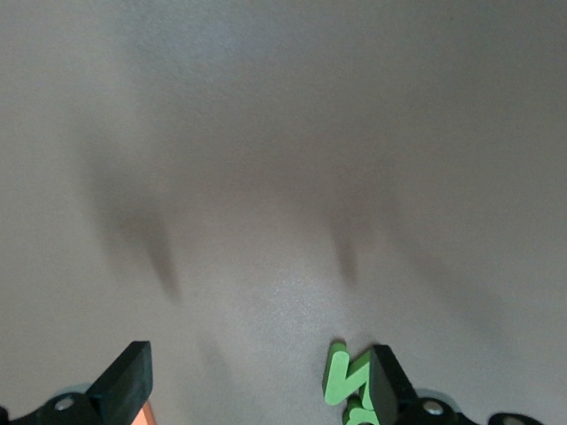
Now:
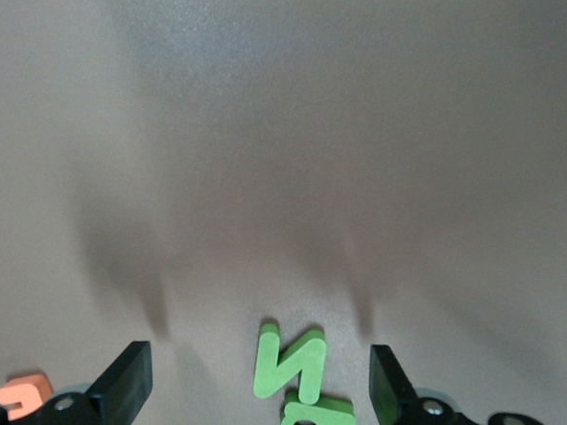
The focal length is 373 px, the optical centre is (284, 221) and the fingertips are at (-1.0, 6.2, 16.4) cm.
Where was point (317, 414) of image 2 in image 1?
[374, 417]
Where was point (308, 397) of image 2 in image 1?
[369, 404]
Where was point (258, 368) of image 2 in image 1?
[330, 382]
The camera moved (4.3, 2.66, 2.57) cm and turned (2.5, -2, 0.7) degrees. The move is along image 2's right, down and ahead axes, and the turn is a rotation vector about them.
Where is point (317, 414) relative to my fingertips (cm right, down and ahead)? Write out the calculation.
Match in image 1: (374, 417)
Lens distortion: small
Without the rotation = (374, 417) rotated by (-2.5, 2, -0.7) degrees = (393, 439)
Disparity in x = 393 − 317 = 76 px
Pixels from centre = 393 − 284 = 109 px
Depth = (focal length × move right − pixels from centre × move ahead) ÷ disparity = (373 × 4.3 − 109 × 2.57) ÷ 76 = (1603.9 − 280.13) ÷ 76 = 1323.77 ÷ 76 = 17.4 cm
Right of the camera = (x − centre x) × depth ÷ focal length = (317 − 284) × 17.4 ÷ 373 = 1.5 cm
Down from the camera = (y − centre y) × depth ÷ focal length = (414 − 221) × 17.4 ÷ 373 = 9.0 cm
Offset = (right, down, depth) − fingertips = (1.5, 9.0, 17.4) − (-1.0, 6.2, 16.4) = (2.5, 2.8, 1.0) cm
Would the fingertips close on that exact spot? no
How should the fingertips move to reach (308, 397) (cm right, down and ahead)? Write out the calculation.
Match in image 1: (369, 404)
Lens distortion: small
Without the rotation = (369, 404) rotated by (-2.5, 2, -0.7) degrees = (387, 425)
Disparity in x = 387 − 308 = 79 px
Pixels from centre = 387 − 284 = 103 px
Depth = (focal length × move right − pixels from centre × move ahead) ÷ disparity = (373 × 4.3 − 103 × 2.57) ÷ 79 = (1603.9 − 264.71) ÷ 79 = 1339.19 ÷ 79 = 17.0 cm
Right of the camera = (x − centre x) × depth ÷ focal length = (308 − 284) × 17.0 ÷ 373 = 1.1 cm
Down from the camera = (y − centre y) × depth ÷ focal length = (397 − 221) × 17.0 ÷ 373 = 8.0 cm
Offset = (right, down, depth) − fingertips = (1.1, 8.0, 17.0) − (-1.0, 6.2, 16.4) = (2.1, 1.8, 0.6) cm
Would the fingertips close on that exact spot? no
